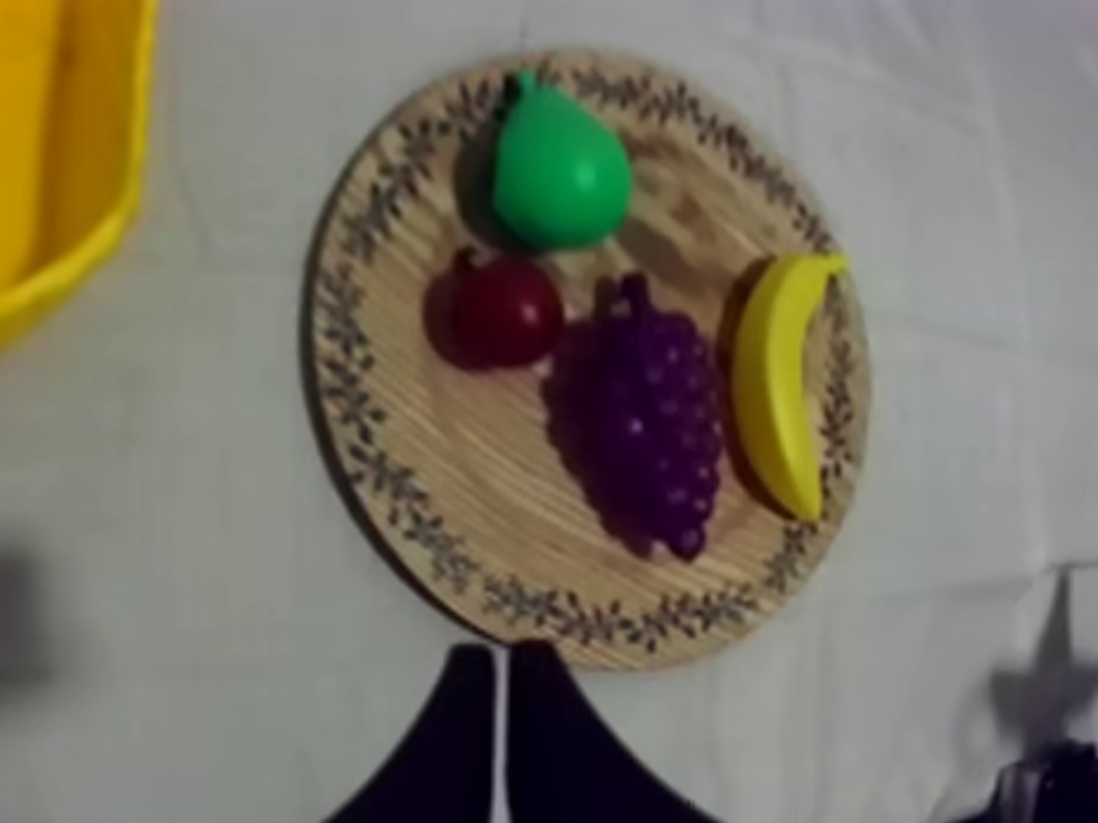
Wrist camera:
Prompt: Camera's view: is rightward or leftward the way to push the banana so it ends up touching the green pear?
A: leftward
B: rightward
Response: A

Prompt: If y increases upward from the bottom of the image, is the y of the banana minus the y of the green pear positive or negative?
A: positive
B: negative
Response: B

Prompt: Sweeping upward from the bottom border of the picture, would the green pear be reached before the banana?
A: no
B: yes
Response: A

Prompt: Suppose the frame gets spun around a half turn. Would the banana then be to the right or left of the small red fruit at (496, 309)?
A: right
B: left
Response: B

